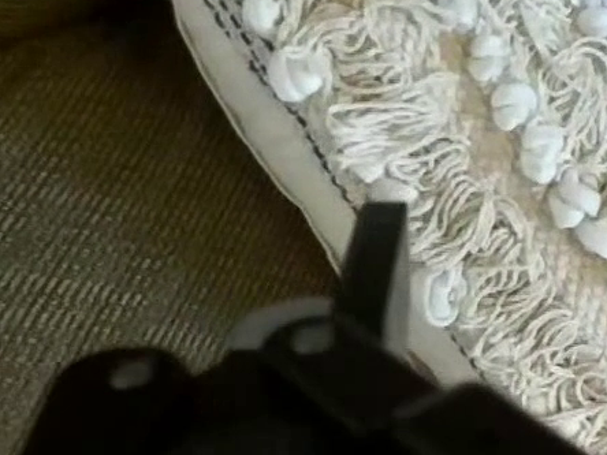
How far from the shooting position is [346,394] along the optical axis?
0.108 metres

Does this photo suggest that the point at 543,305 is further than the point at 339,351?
Yes

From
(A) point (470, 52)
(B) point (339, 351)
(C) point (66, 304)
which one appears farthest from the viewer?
(C) point (66, 304)

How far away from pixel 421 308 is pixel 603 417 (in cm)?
7.6

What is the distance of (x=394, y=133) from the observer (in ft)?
1.033

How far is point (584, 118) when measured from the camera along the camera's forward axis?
1.085 feet

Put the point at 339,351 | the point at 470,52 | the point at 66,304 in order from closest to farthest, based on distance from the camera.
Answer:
the point at 339,351
the point at 470,52
the point at 66,304

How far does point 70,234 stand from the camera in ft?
1.262

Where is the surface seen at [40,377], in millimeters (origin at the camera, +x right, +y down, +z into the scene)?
(-87, 50, 370)

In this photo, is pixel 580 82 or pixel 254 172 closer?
pixel 580 82

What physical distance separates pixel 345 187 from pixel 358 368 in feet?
0.745

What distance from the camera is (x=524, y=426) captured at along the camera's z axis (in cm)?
9.2

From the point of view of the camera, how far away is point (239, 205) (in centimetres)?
41.7

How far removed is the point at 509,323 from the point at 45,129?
188 millimetres

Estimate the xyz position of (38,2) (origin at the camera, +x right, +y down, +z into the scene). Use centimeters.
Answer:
(-10.3, -9.0, 41.4)

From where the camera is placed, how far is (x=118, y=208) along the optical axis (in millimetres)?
394

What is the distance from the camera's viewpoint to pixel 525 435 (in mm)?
91

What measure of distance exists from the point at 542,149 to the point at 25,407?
194 millimetres

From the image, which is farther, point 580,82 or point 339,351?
point 580,82

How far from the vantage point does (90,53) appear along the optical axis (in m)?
0.422

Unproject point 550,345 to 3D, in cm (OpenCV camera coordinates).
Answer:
(8.4, 4.1, 33.9)

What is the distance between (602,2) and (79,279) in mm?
214
